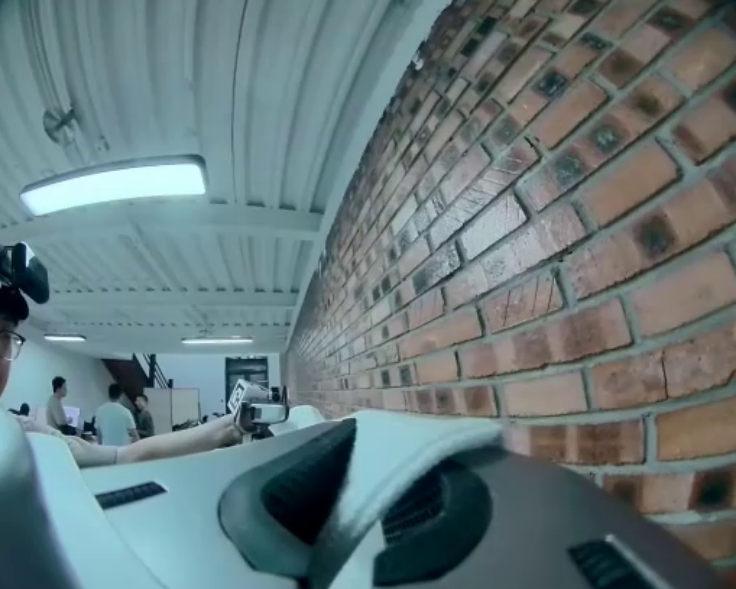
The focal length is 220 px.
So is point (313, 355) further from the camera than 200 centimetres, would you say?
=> No.
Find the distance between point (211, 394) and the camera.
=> Roughly 416.2 centimetres.
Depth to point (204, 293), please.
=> Roughly 234.6 centimetres.
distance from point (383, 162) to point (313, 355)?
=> Roughly 127.7 centimetres.
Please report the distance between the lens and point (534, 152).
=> Roughly 22.7 centimetres.
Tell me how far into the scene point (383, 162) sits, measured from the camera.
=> Roughly 62.1 centimetres.
